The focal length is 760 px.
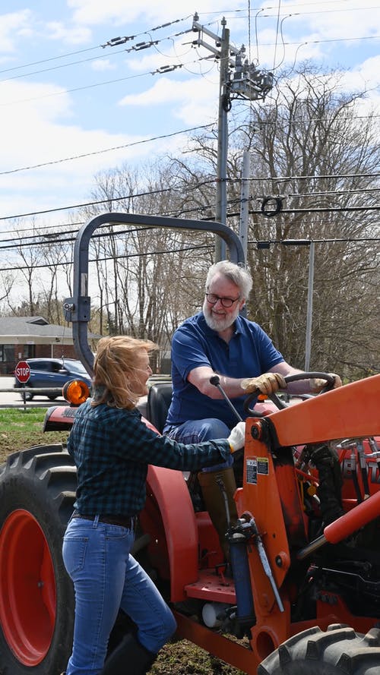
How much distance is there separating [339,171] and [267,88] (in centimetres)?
1117

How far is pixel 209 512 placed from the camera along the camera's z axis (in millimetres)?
3502

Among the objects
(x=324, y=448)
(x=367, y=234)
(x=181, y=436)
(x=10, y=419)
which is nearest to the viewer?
(x=324, y=448)

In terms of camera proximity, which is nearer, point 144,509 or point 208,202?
point 144,509

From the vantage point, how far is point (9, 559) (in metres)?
4.04

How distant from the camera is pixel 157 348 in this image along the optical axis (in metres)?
3.29

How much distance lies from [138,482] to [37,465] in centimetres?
101

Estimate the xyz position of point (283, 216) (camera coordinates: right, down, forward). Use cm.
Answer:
(379, -491, 3072)

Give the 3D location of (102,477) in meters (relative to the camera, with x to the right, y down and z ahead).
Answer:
(-0.34, 0.55, 2.96)

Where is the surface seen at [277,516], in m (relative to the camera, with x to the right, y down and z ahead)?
(0.33, 0.68, 2.88)

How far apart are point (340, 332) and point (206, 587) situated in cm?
2859

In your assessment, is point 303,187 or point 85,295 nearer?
point 85,295

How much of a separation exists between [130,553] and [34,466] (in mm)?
719

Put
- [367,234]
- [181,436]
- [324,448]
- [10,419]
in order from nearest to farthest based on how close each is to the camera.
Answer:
1. [324,448]
2. [181,436]
3. [10,419]
4. [367,234]

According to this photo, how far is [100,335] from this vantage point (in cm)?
5312

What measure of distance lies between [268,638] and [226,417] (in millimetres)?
1166

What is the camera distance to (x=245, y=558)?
3.01m

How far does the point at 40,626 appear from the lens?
3969mm

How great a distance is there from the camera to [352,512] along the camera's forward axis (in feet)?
8.49

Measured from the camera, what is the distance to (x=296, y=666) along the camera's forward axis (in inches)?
93.8

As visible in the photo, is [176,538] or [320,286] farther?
[320,286]

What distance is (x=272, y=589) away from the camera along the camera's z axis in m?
2.91

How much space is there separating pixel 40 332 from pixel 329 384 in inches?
2108
